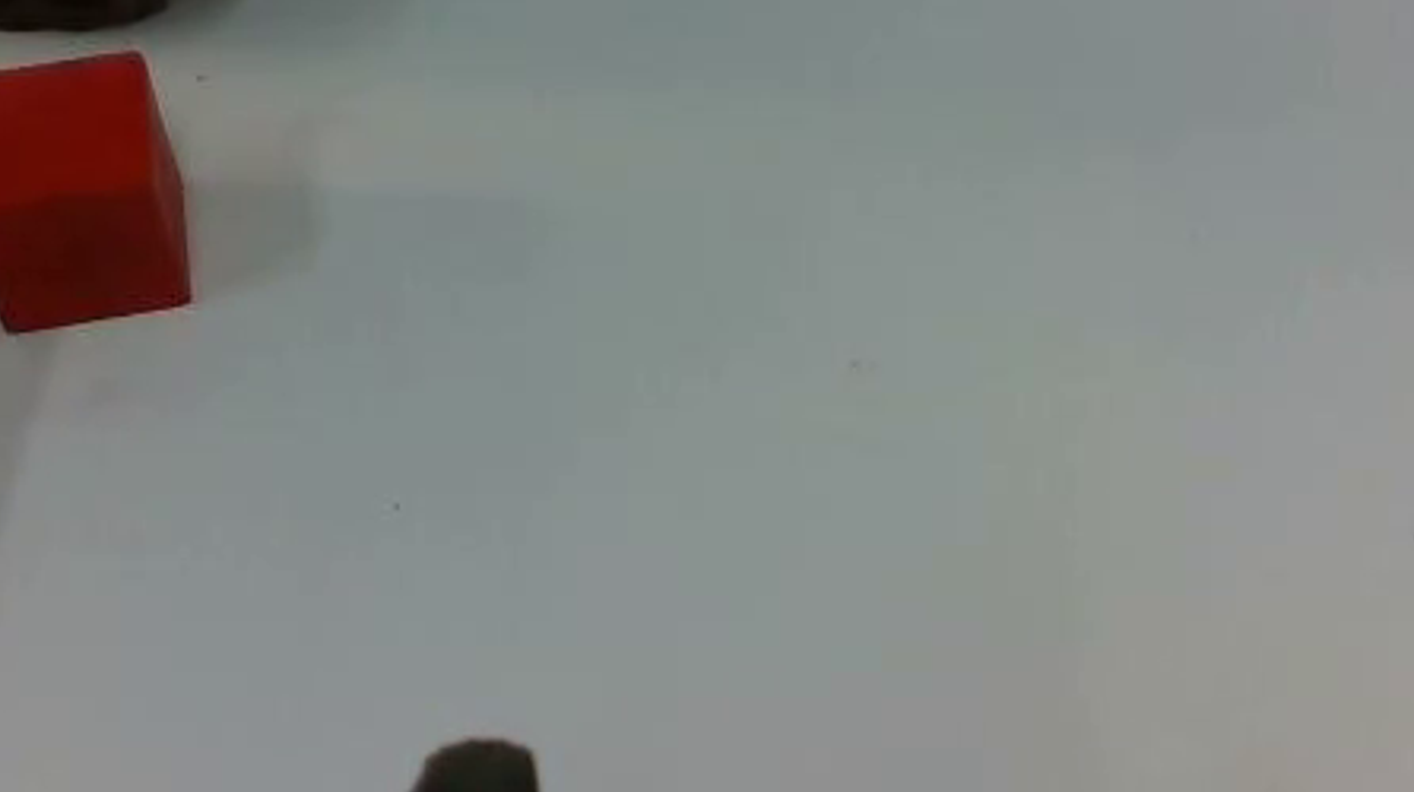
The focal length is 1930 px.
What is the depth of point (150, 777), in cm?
42.0
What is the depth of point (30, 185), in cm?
46.9
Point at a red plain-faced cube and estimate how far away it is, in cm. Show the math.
Pixel: (68, 182)
Edge pixels: (50, 63), (86, 317)
Size in pixels = sqrt((86 - 50)**2 + (317 - 63)**2) = 257 px
Actual size ~ 6.6 cm
Depth = focal length * actual size / size in pixels = 1930 * 6.6 / 257 = 49.6 cm
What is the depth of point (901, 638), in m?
0.436
